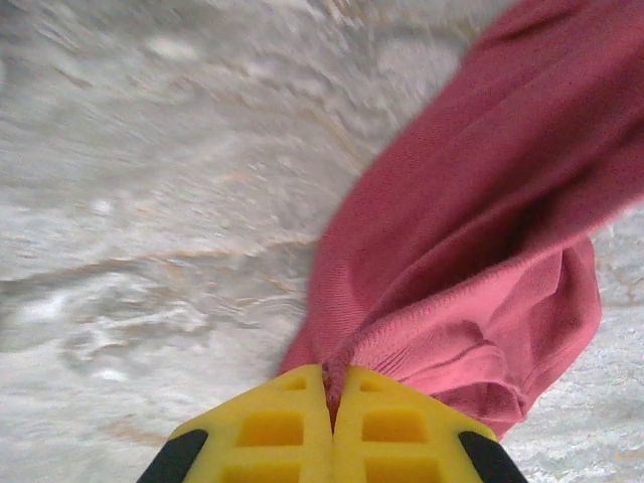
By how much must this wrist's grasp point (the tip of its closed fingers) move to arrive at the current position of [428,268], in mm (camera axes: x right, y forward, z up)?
(61, 151, 19)

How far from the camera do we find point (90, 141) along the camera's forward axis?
0.260 m

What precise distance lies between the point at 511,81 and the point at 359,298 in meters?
0.174

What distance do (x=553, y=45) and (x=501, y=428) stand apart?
10.12 inches

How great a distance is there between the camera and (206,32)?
0.842ft

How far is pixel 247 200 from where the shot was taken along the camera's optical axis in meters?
0.265

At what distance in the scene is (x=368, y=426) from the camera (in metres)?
0.070

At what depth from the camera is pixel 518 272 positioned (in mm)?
241

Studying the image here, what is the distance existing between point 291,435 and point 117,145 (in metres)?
0.251

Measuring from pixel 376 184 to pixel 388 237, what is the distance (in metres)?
0.037

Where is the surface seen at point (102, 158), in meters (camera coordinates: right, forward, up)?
(-0.150, 0.261, 0.056)

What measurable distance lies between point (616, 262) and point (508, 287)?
9.6 cm

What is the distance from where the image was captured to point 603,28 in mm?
239

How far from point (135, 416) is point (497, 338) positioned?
25.4cm

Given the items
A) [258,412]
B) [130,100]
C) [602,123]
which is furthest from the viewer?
[130,100]

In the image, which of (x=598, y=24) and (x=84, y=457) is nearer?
(x=598, y=24)

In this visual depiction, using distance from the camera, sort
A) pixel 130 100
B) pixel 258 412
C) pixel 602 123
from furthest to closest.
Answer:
pixel 130 100
pixel 602 123
pixel 258 412

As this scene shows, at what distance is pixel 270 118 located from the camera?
0.859 feet

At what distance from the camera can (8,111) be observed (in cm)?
25.7

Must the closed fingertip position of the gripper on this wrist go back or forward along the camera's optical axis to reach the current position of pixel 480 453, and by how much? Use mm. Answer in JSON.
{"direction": "back", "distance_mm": 36}

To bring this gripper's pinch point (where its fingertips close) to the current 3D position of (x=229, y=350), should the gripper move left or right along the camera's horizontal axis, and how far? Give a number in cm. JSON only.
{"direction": "left", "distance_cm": 6.8}

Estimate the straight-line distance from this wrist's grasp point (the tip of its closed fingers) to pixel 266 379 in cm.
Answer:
19.6

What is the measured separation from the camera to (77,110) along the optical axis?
258 millimetres

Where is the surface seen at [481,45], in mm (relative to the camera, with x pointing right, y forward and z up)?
(104, 262, 132)

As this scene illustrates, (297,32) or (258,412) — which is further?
(297,32)

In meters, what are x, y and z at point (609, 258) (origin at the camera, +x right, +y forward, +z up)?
(0.199, 0.275, -0.011)
